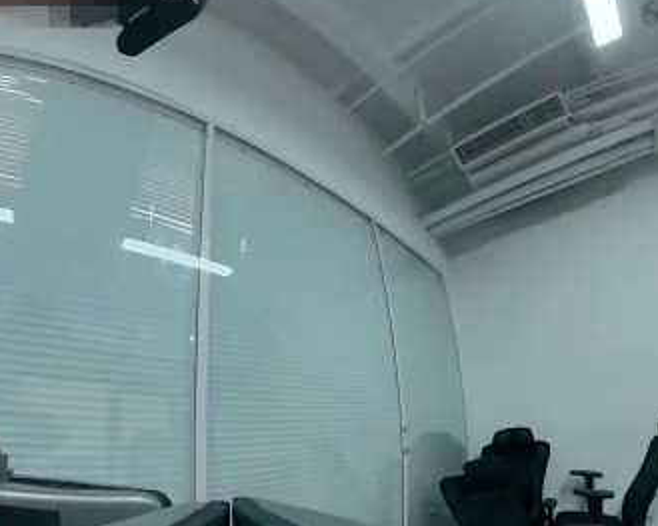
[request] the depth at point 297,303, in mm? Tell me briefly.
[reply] The depth of point 297,303 is 1150 mm.
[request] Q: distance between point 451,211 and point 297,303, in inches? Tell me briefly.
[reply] distance from point 451,211 to point 297,303 is roughly 75.2 in
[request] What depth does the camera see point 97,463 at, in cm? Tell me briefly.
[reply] Point 97,463 is at a depth of 43.1 cm.
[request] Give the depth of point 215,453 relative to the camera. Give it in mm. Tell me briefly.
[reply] The distance from the camera to point 215,453 is 654 mm.
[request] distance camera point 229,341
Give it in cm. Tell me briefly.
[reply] Point 229,341 has a depth from the camera of 84.6 cm.
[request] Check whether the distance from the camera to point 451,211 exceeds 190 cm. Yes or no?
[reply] yes
